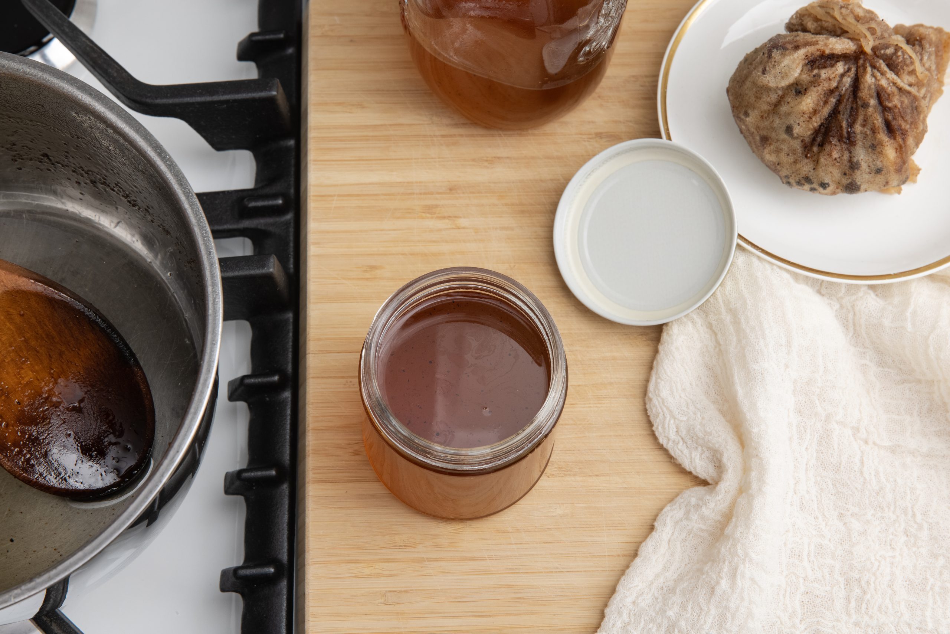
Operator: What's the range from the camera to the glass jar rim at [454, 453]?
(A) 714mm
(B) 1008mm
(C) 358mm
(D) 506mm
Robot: C
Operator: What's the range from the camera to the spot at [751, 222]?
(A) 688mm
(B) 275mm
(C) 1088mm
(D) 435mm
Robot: D
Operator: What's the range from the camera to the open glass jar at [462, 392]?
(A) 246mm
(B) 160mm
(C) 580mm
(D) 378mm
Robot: D
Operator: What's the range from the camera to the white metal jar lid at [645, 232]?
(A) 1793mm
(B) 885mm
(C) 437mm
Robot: C
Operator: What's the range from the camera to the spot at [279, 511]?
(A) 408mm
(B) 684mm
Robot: A
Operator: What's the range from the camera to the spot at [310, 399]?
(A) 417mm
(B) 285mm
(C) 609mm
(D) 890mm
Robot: A
